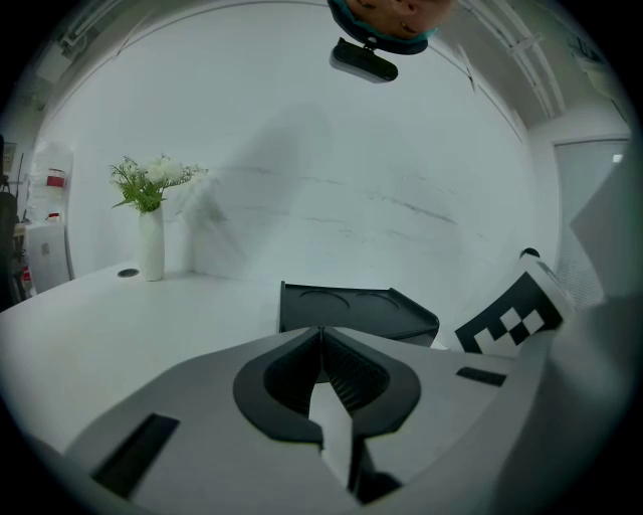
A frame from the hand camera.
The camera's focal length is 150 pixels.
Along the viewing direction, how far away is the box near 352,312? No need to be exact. Approx. 21 centimeters
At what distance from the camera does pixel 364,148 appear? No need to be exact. Approx. 35 centimeters
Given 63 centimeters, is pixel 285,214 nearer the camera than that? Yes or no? Yes
